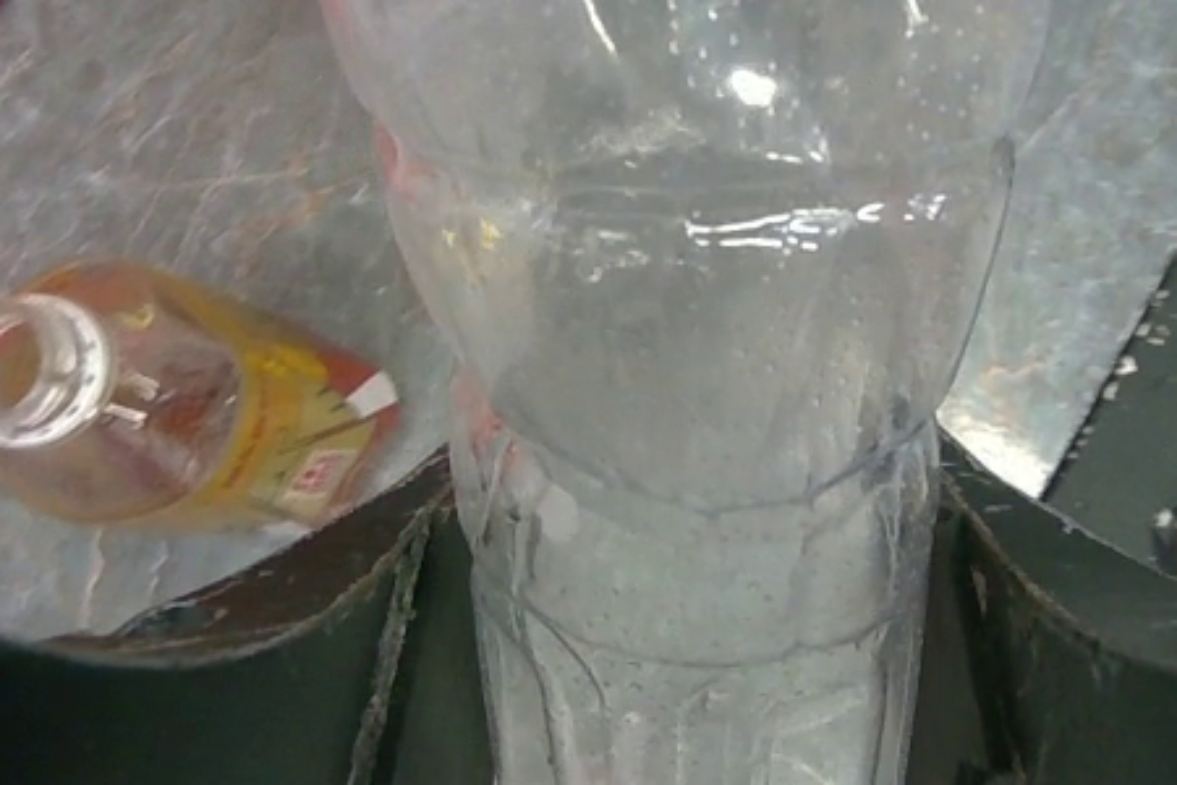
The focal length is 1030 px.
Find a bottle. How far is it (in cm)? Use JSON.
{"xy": [119, 393], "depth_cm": 21.9}
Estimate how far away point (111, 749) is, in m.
0.047
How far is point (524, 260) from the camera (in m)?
0.131
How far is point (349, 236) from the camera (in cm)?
39.3
